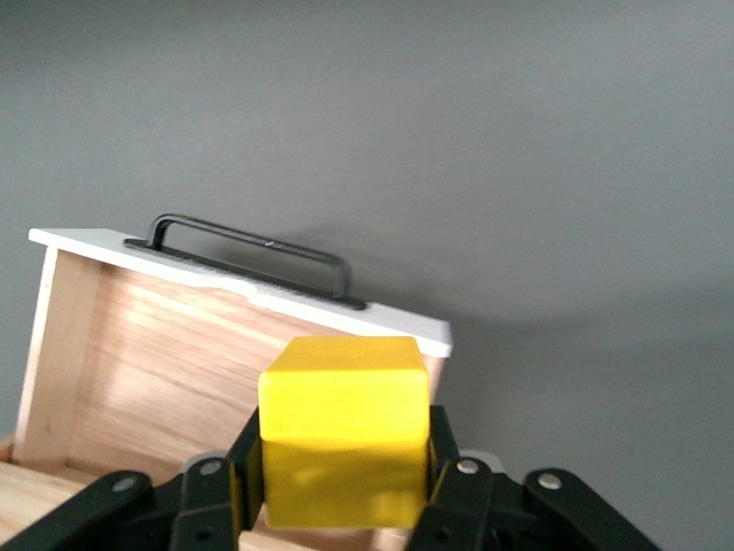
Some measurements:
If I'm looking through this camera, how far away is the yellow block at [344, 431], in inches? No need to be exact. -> I'd say 5 inches.
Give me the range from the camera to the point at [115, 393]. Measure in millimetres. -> 411 millimetres.
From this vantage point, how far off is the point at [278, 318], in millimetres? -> I'd say 380 millimetres.
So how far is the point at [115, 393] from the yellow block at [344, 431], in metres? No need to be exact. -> About 0.37 metres, straight-line.
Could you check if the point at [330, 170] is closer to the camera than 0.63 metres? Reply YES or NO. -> YES.
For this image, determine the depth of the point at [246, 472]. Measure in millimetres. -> 126 millimetres or so.
